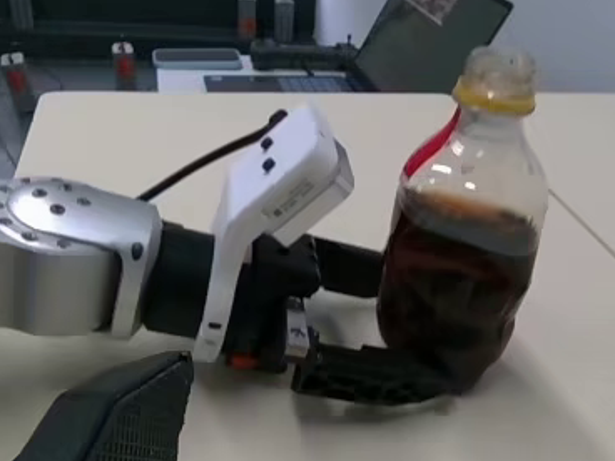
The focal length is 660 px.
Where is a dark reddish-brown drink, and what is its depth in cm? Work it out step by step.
Pixel: (452, 286)
Opposite edges: (435, 368), (504, 53)
Size in the image = sqrt((504 - 435)**2 + (368 - 53)**2) = 322 px
True size ~ 14.1 cm
Distance from the camera = focal length * true size / size in the image = 660 * 14.1 / 322 = 28.9 cm
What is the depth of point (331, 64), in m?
1.038
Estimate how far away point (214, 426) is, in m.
0.296
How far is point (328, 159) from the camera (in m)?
0.253
